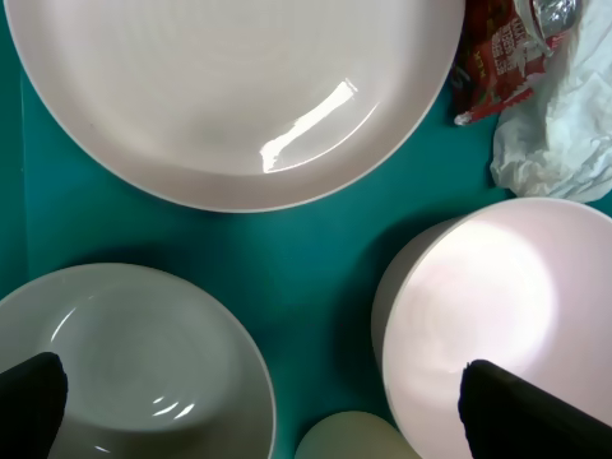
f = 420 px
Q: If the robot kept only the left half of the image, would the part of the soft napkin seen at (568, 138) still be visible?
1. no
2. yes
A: 1
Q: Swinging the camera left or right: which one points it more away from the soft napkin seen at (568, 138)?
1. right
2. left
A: 2
